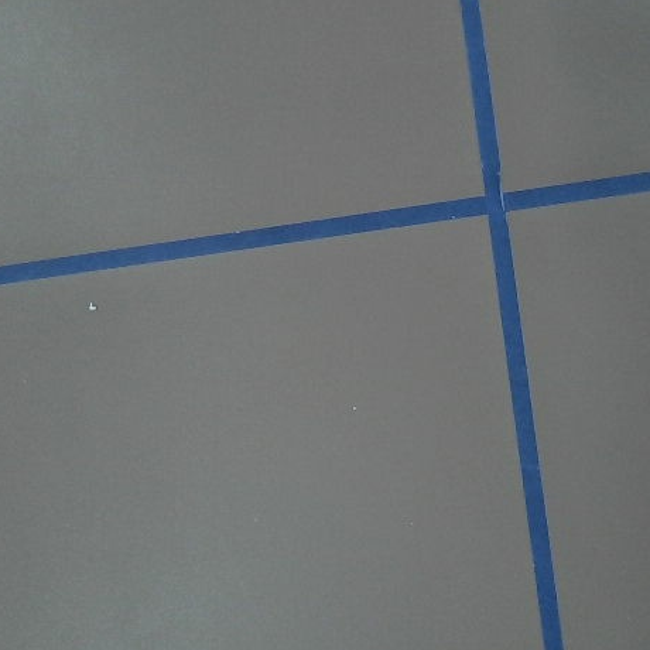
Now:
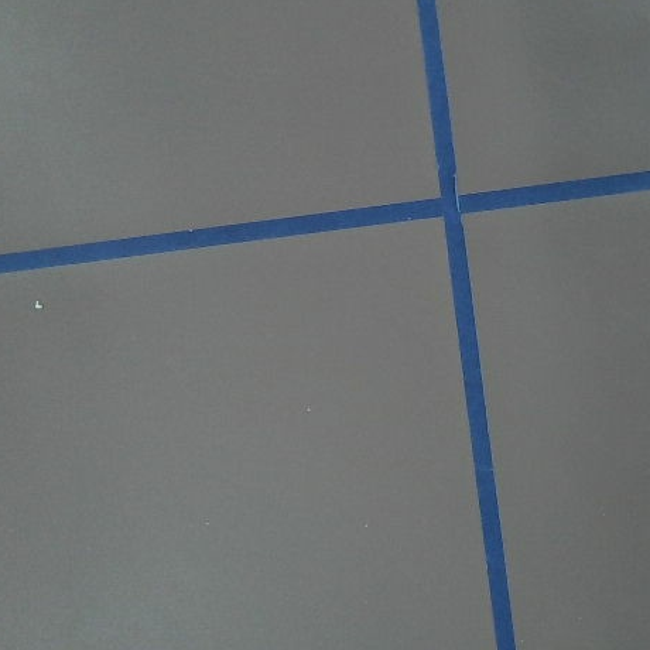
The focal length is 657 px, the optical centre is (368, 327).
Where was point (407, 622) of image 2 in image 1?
[454, 620]
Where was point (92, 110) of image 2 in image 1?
[142, 116]
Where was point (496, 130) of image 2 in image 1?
[541, 127]
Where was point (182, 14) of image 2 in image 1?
[228, 20]
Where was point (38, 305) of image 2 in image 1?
[92, 307]
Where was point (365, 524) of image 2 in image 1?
[411, 522]
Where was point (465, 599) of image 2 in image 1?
[512, 598]
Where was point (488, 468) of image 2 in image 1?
[534, 467]
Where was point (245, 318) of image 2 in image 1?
[291, 318]
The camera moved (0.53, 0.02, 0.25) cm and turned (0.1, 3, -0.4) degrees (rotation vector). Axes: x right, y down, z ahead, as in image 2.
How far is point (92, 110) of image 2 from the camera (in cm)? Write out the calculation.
In image 1: (142, 116)
Lens distortion: small
Corrected for the turn = (142, 116) rotated by (-0.1, -3, 0.4) degrees = (104, 111)
Shift in x = 104 - 92 = 12 px
Pixels from centre = 104 - 368 = -264 px
Depth = (focal length * move right - pixels from centre * move ahead) / shift = (657 * 0.53 - (-264) * 0.25) / 12 = (348.21 - (-66)) / 12 = 414.21 / 12 = 34.5 cm
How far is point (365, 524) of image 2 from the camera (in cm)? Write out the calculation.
In image 1: (411, 522)
Lens distortion: small
Corrected for the turn = (411, 522) rotated by (-0.1, -3, 0.4) degrees = (375, 523)
Shift in x = 375 - 365 = 10 px
Pixels from centre = 375 - 368 = 7 px
Depth = (focal length * move right - pixels from centre * move ahead) / shift = (657 * 0.53 - 7 * 0.25) / 10 = (348.21 - 1.75) / 10 = 346.46 / 10 = 34.6 cm
